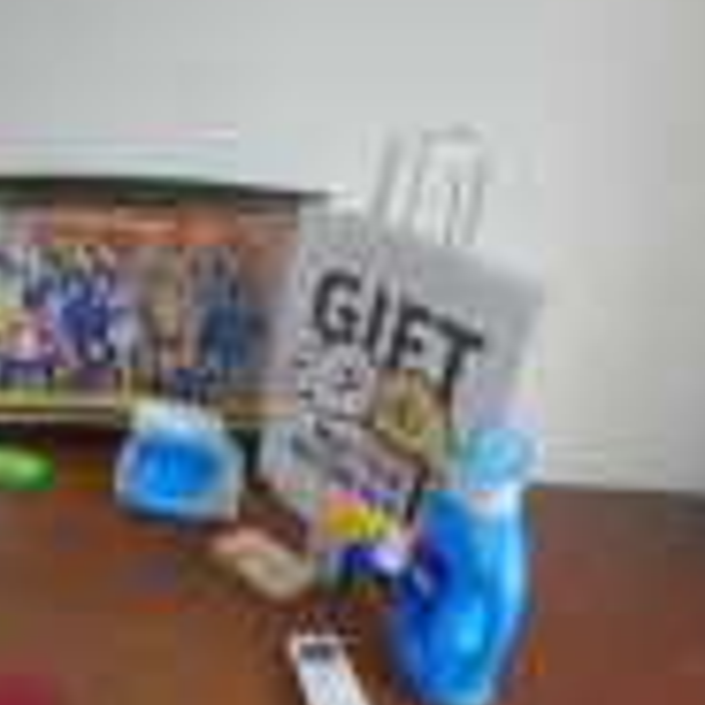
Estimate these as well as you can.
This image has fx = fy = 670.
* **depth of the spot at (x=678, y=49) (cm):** 90.5
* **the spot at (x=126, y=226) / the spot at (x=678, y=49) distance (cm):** 88.2
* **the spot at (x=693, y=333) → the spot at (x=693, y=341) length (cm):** 1.4
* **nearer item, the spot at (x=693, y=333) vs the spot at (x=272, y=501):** spot at (x=272, y=501)
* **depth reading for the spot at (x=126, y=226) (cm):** 80.6
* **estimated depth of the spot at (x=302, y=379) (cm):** 75.5
